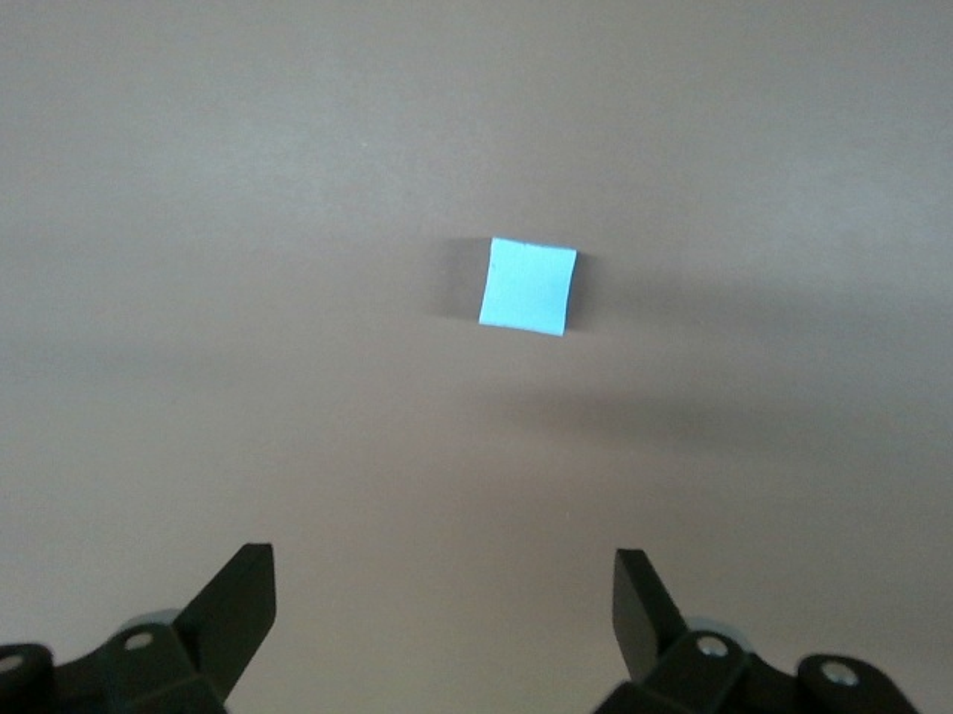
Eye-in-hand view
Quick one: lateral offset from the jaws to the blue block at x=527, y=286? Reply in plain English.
0.042 m to the right.

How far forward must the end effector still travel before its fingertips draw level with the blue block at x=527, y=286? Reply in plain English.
Close to 0.243 m.

